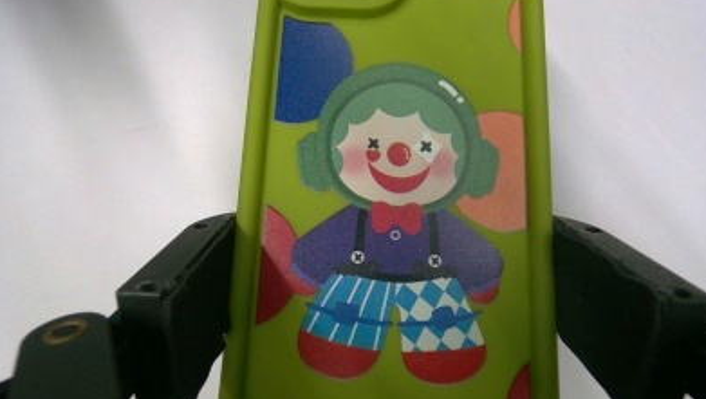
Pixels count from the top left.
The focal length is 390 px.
**Question:** Depth to the point at (x=354, y=354), please. Answer in centimetres.
**Answer:** 7.6 centimetres

**Question:** The point at (x=123, y=92) and the point at (x=524, y=334): which of them is farther from the lens?
**Answer:** the point at (x=123, y=92)

**Question:** So is the point at (x=143, y=136) further from the camera than 30 centimetres, would you say? (yes/no)
**Answer:** no

**Question:** The point at (x=331, y=170) to the point at (x=143, y=136), how far, in centimetres?
**Answer:** 10.8 centimetres

**Question:** Is the point at (x=177, y=40) further away from the camera than the point at (x=331, y=170)? (yes/no)
**Answer:** yes

**Question:** depth of the point at (x=358, y=378)
Answer in centimetres.
**Answer:** 7.5 centimetres

